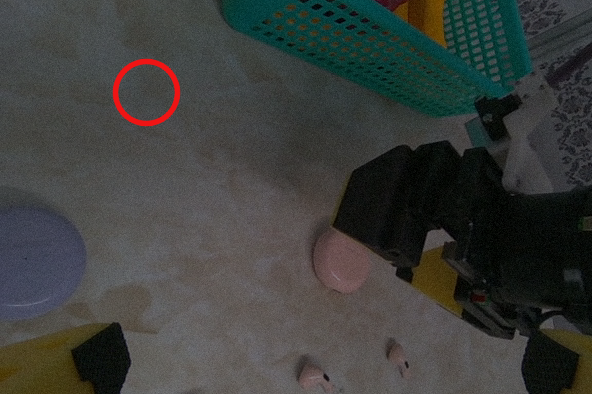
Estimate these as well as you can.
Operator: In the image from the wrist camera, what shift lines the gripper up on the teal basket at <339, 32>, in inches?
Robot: right 0.4 inches / up 2.1 inches
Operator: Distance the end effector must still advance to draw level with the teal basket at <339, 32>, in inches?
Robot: 9.5 inches
